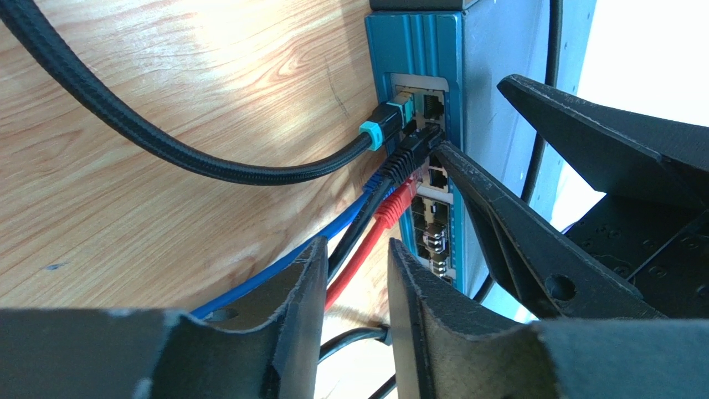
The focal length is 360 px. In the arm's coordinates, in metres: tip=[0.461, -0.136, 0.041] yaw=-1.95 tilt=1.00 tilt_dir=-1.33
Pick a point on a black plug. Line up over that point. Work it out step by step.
Black plug: at (414, 153)
Spot straight below the gripper: (356, 248)
Gap right in the image ≈ 0.037 m
Gap up in the image ≈ 0.033 m
Image right, in the arm's axes = (cos(yaw), sin(yaw)) = (cos(-1.95), sin(-1.95)) = (-0.370, -0.929)
Image up, in the arm's axes = (-sin(yaw), cos(yaw)) = (0.929, -0.370)
Move = gap right · image right + gap up · image up = 0.037 · (-0.370, -0.929) + 0.033 · (0.929, -0.370) = (0.017, -0.047) m
New position = tip + move = (0.461, -0.136) + (0.017, -0.047) = (0.478, -0.183) m
Length of the move = √(0.017² + (-0.047)²) = 0.050 m
Lined up to begin with (within 0.02 m)? 0.050 ≥ 0.02, so no
